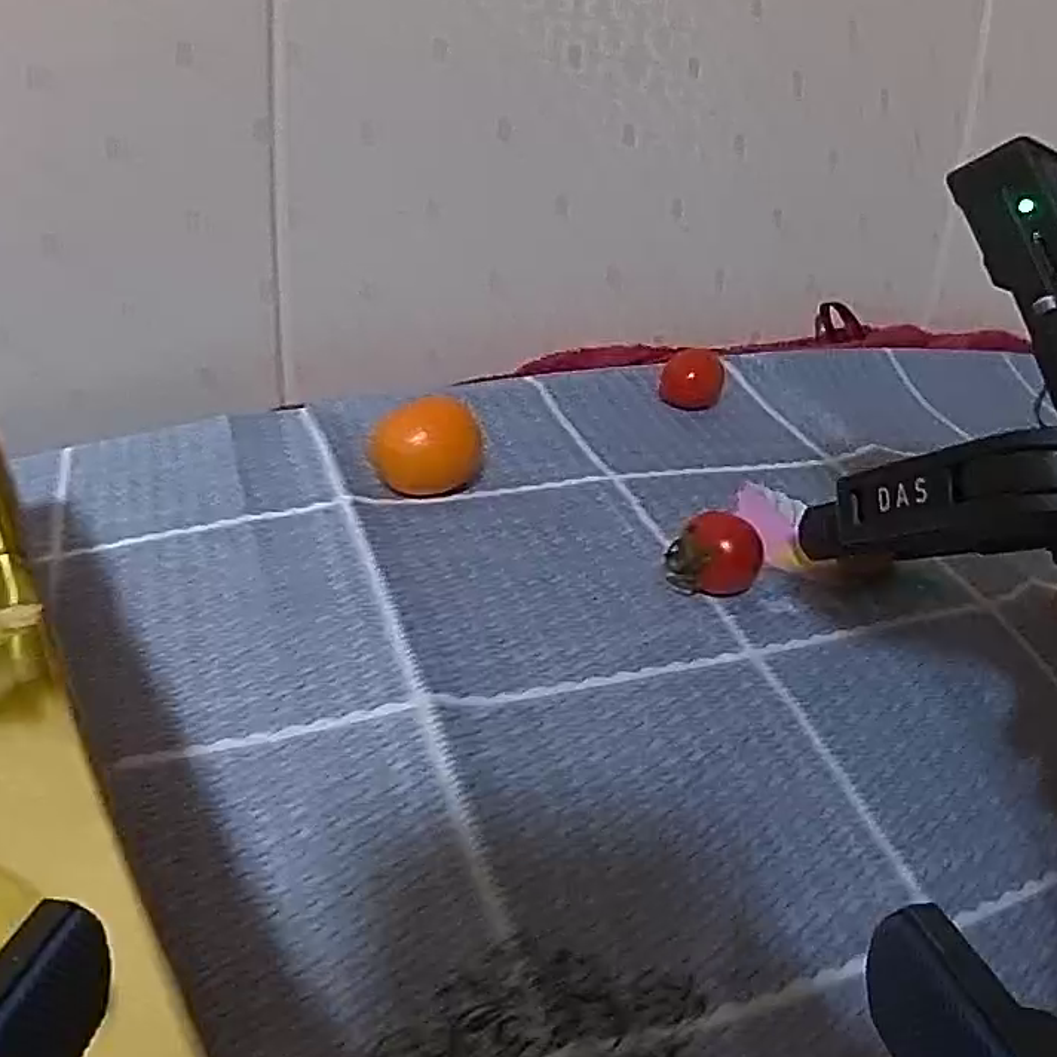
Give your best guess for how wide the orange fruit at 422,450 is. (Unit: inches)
1.6 inches
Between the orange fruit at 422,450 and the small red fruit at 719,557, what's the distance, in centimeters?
11.0 centimeters
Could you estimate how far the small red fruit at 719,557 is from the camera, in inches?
11.1 inches
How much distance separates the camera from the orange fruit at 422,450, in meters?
0.316 meters
